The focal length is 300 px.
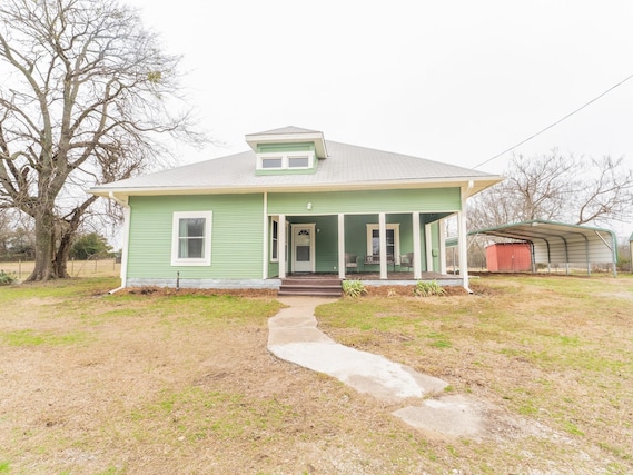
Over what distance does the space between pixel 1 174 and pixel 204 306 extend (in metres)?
11.7

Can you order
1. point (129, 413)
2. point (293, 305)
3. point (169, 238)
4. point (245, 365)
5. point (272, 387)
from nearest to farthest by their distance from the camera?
1. point (129, 413)
2. point (272, 387)
3. point (245, 365)
4. point (293, 305)
5. point (169, 238)

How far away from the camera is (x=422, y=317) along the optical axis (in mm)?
6143

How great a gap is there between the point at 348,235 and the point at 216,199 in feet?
17.7

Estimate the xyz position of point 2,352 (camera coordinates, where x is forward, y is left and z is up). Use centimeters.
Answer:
(428, 448, -164)

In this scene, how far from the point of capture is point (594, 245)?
1549cm

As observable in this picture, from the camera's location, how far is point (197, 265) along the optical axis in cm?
979

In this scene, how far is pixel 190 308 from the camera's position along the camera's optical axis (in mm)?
7279

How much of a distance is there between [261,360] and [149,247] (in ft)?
26.1

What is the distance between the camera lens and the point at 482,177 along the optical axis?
28.9ft

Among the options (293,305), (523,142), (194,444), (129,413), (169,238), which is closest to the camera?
(194,444)

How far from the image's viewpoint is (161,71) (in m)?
13.3

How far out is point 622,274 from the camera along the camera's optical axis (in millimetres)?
17100

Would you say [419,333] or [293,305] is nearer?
[419,333]

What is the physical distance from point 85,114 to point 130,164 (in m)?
2.95

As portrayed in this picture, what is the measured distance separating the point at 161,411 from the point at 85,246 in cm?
2853

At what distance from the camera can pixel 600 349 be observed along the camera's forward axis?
13.4ft

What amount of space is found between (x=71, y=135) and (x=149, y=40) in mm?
5500

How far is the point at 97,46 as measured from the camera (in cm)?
1306

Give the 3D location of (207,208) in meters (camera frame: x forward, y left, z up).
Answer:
(9.95, 3.64, 0.96)

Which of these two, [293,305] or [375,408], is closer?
[375,408]

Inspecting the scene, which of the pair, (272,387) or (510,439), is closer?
(510,439)

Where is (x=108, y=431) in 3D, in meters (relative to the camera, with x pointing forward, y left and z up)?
(2.28, 1.59, -1.48)
